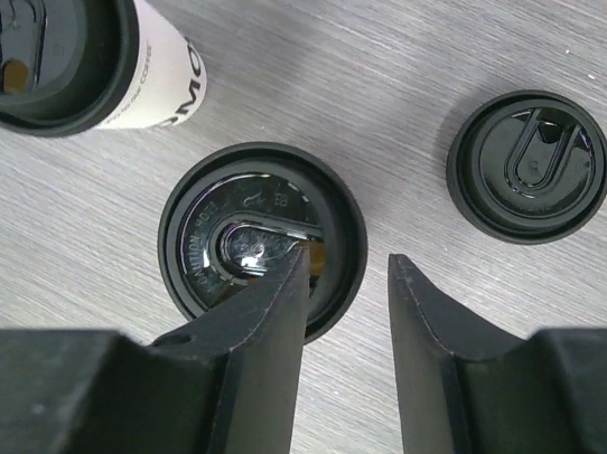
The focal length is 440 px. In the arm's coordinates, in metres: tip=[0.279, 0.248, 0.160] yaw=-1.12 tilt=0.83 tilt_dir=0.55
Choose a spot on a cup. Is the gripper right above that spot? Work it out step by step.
Cup: at (87, 56)
Where the gripper would land: (355, 253)
Offset right in the picture ≈ -0.107 m
Offset up in the picture ≈ 0.079 m
Picture right, in the arm's axes = (cos(yaw), sin(yaw)) = (cos(-1.12), sin(-1.12)) = (0.436, -0.900)
Picture up, in the arm's axes = (-sin(yaw), cos(yaw)) = (0.900, 0.436)
Move = offset right * picture right + offset up * picture up = -0.107 * (0.436, -0.900) + 0.079 * (0.900, 0.436) = (0.024, 0.131) m
New position = tip + move = (0.279, 0.248) + (0.024, 0.131) = (0.303, 0.379) m
Distance to move = sqrt(0.024^2 + 0.131^2) = 0.133 m
Lined up (within 0.02 m)? 0.133 >= 0.02, so no
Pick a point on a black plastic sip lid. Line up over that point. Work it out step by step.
Black plastic sip lid: at (530, 158)
Where the gripper would land: (355, 253)
Offset right in the picture ≈ 0.089 m
Offset up in the picture ≈ 0.045 m
Picture right, in the arm's axes = (cos(yaw), sin(yaw)) = (cos(-1.12), sin(-1.12)) = (0.436, -0.900)
Picture up, in the arm's axes = (-sin(yaw), cos(yaw)) = (0.900, 0.436)
Move = offset right * picture right + offset up * picture up = 0.089 * (0.436, -0.900) + 0.045 * (0.900, 0.436) = (0.079, -0.060) m
New position = tip + move = (0.279, 0.248) + (0.079, -0.060) = (0.358, 0.188) m
Distance to move = sqrt(0.079^2 + (-0.060)^2) = 0.099 m
Lined up before moving (within 0.02 m)? 0.099 >= 0.02, so no
